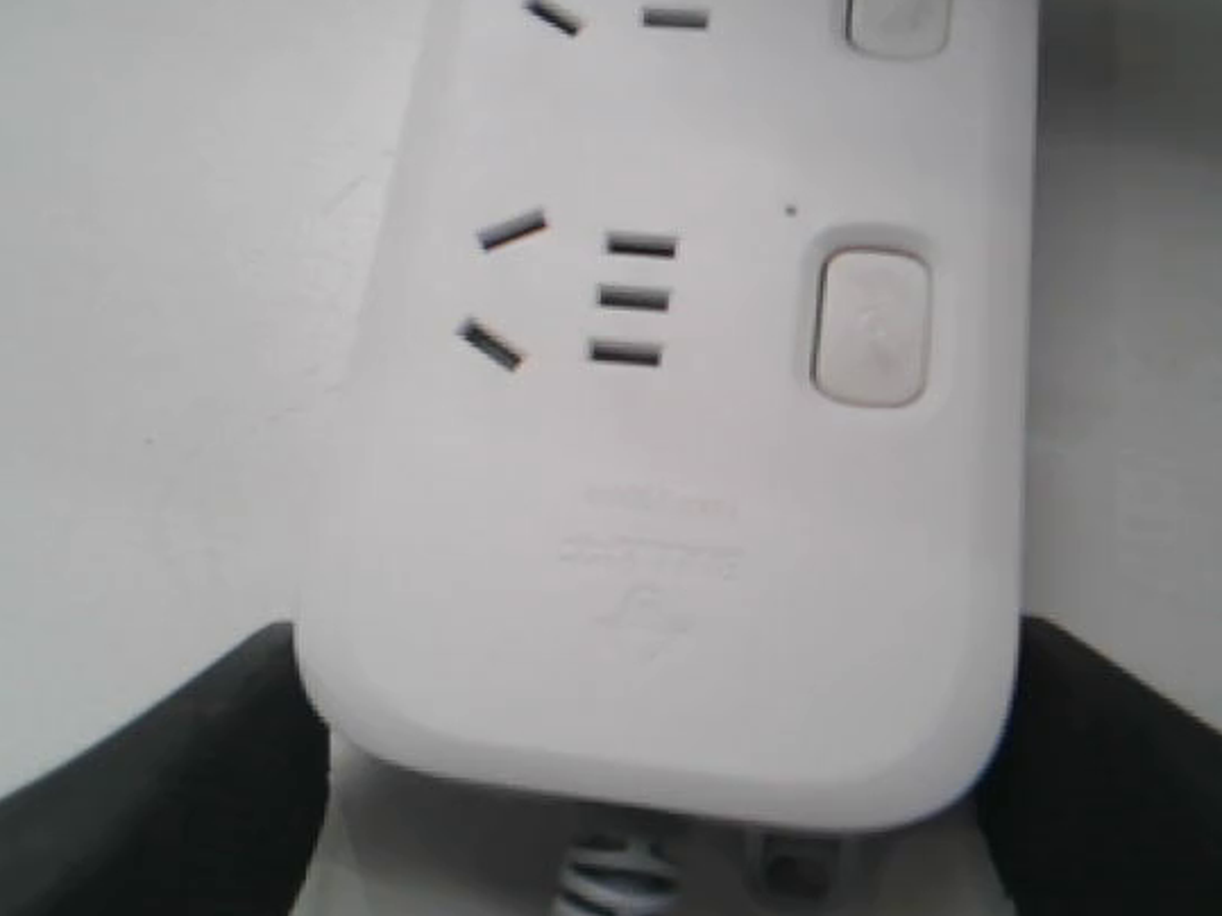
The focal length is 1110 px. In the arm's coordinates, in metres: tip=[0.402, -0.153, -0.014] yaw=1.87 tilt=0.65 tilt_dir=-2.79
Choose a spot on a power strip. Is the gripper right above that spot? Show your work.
Power strip: pixel (674, 502)
Going straight down, the gripper lands at: (661, 746)
Offset right in the picture: about 0.001 m
Offset up in the picture: about 0.022 m
Picture right, in the arm's axes = (cos(yaw), sin(yaw)) = (cos(1.87), sin(1.87)) = (-0.295, 0.956)
Picture up, in the arm's axes = (-sin(yaw), cos(yaw)) = (-0.956, -0.295)
Move = offset right * picture right + offset up * picture up = 0.001 * (-0.295, 0.956) + 0.022 * (-0.956, -0.295) = (-0.021, -0.006) m
New position = tip + move = (0.402, -0.153) + (-0.021, -0.006) = (0.381, -0.159) m
Length of the move = sqrt((-0.021)^2 + (-0.006)^2) = 0.022 m
Lined up (within 0.02 m)? 0.022 >= 0.02, so no
